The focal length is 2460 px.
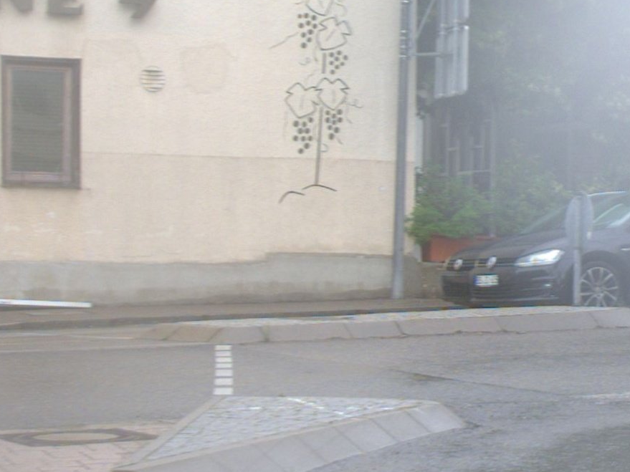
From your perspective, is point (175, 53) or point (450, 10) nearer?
point (175, 53)

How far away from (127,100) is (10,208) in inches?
82.5

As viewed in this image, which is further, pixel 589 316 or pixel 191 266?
pixel 191 266

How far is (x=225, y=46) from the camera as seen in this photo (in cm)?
3213

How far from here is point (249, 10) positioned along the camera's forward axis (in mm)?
32304

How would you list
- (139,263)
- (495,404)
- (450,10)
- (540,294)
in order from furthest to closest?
1. (450,10)
2. (139,263)
3. (540,294)
4. (495,404)

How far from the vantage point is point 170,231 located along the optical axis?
104 ft

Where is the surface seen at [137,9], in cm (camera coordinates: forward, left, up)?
(3167, 228, 290)

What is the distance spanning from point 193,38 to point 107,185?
88.6 inches

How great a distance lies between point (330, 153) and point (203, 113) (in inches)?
73.4

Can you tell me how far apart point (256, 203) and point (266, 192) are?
0.22 m

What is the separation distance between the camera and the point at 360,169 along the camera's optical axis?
32.9 m

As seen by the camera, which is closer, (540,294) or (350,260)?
(540,294)

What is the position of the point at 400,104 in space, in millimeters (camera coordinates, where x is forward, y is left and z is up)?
(33062, -1146, 1768)

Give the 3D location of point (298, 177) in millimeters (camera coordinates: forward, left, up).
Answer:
(32513, 221, 769)

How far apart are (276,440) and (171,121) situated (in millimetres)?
20014

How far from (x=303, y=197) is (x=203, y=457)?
21.2m

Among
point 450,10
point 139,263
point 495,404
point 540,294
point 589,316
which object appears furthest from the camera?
point 450,10

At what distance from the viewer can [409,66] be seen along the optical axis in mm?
33091

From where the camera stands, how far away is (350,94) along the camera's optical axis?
3282 cm

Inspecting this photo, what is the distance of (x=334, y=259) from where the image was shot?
32576mm

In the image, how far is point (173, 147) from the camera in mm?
31847

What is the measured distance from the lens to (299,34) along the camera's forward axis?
1280 inches
